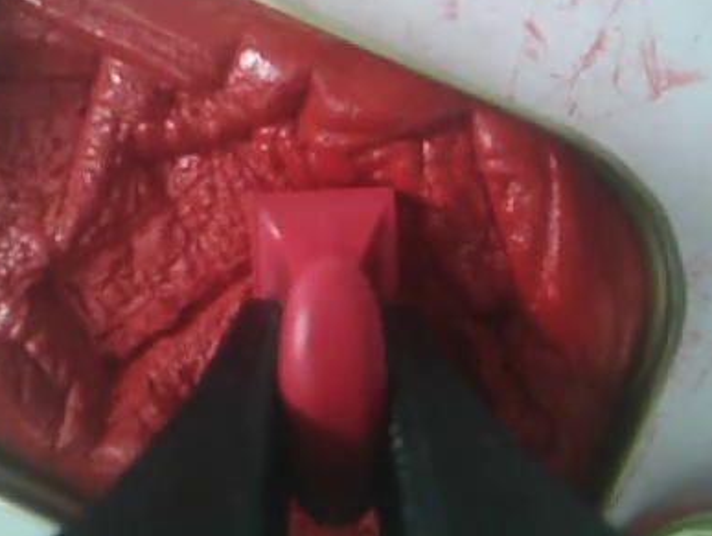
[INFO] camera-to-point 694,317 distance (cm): 17.8
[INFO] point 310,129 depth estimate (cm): 14.4
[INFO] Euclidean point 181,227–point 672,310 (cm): 9.4
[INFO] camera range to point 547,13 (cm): 16.4
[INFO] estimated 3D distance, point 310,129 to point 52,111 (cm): 4.4
